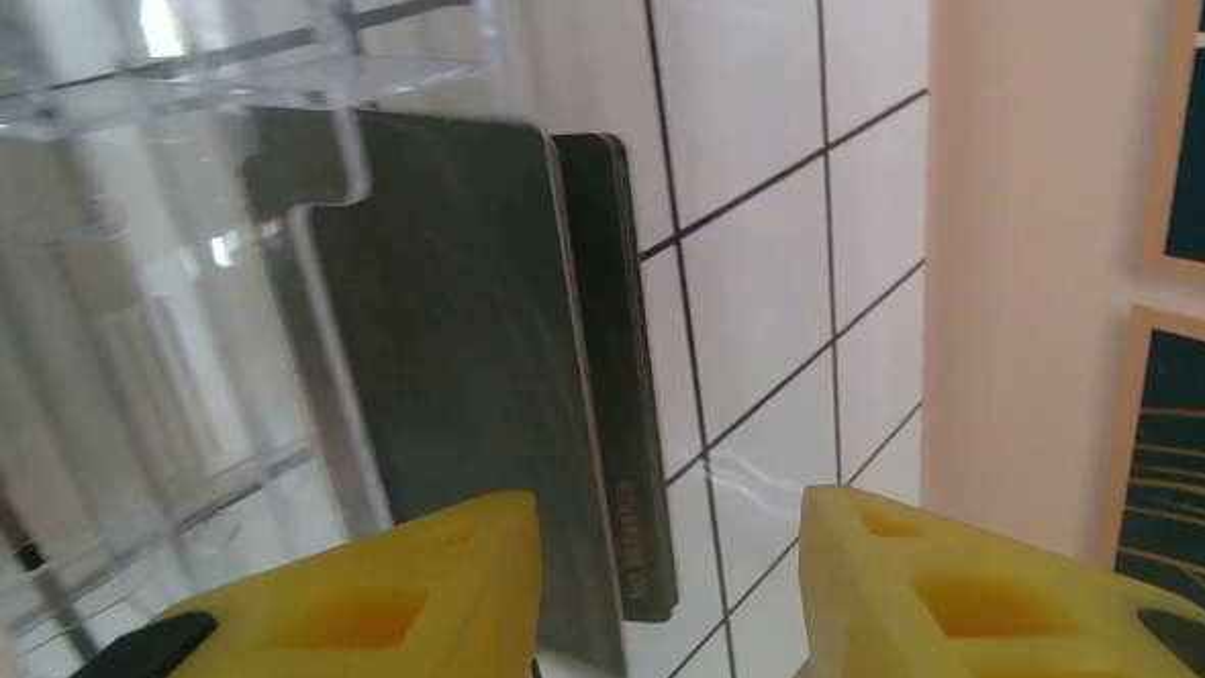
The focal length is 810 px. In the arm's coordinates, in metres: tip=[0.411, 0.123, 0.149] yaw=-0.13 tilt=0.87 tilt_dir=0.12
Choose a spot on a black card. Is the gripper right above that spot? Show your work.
Black card: pixel (597, 176)
Going straight down, the gripper lands at: (487, 437)
Error right in the image ≈ 0.011 m
Error up in the image ≈ 0.038 m
Image right, in the arm's axes = (cos(yaw), sin(yaw)) = (cos(-0.13), sin(-0.13)) = (0.992, -0.130)
Image up, in the arm's axes = (-sin(yaw), cos(yaw)) = (0.130, 0.992)
Move = error right × image right + error up × image up = 0.011 × (0.992, -0.130) + 0.038 × (0.130, 0.992) = (0.016, 0.036) m
New position = tip + move = (0.411, 0.123) + (0.016, 0.036) = (0.427, 0.159) m
Distance to move = √(0.016² + 0.036²) = 0.039 m
Lined up (within 0.02 m)? 0.039 ≥ 0.02, so no
